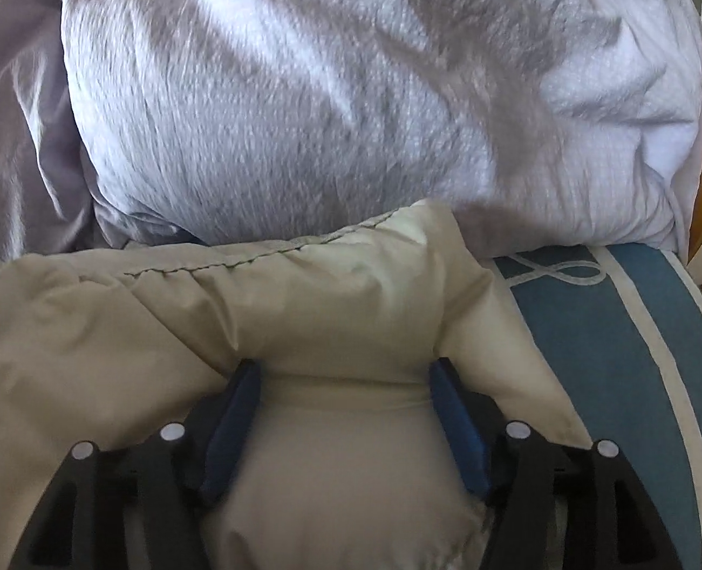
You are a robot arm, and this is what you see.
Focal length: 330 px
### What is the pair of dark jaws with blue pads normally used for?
They are used for gripping and picking things up.

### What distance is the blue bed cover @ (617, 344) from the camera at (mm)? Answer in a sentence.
The range from the camera to the blue bed cover @ (617, 344) is 167 mm.

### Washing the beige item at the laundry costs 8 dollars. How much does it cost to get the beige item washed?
8 dollars

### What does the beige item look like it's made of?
Smooth, thin fabric

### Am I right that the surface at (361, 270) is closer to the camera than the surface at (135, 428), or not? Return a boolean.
False

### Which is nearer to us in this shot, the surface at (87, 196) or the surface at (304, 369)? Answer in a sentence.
The surface at (87, 196) and the surface at (304, 369) differ in depth, and the closer of them is the surface at (304, 369).

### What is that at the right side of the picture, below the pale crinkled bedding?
It is a blue fabric with pale stripes and a looping pattern.

